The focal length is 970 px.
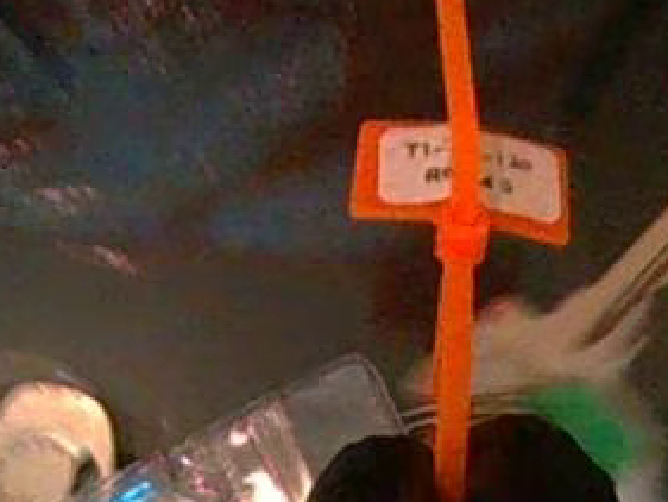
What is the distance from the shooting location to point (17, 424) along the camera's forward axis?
0.129 meters

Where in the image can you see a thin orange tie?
(464, 165)

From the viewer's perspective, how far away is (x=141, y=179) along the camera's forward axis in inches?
5.41

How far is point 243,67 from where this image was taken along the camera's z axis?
0.141 meters

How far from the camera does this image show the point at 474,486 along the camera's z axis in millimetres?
82

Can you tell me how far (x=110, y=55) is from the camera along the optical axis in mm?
143

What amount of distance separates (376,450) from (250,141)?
0.057m

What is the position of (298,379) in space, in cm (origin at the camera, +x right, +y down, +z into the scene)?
(-0.5, 1.7, 12.6)

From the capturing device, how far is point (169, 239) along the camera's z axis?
13.5 cm

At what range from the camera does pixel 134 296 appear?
0.132 metres

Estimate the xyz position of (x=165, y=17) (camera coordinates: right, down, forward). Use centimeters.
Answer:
(-2.4, -3.3, 14.4)

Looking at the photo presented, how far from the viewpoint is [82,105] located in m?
0.141
